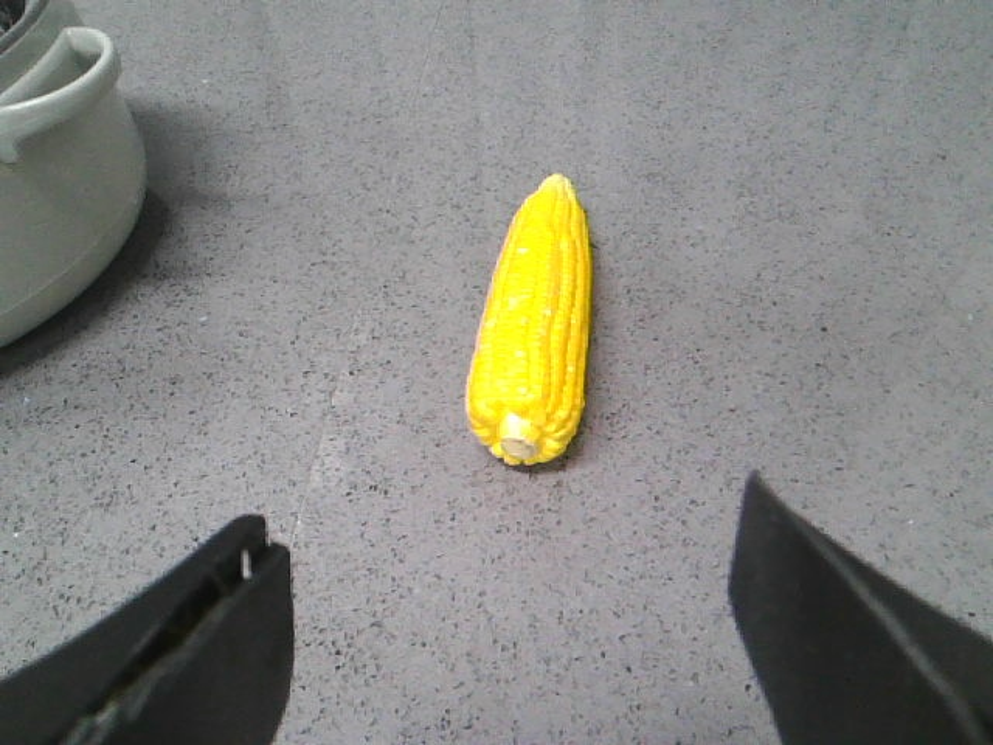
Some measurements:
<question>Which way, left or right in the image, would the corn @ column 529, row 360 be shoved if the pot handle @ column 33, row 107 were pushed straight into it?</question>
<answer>right</answer>
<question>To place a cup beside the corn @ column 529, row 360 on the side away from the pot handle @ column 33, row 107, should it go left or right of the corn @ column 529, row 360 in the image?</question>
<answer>right</answer>
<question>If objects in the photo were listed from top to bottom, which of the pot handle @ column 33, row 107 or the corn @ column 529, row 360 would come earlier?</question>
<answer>the pot handle</answer>
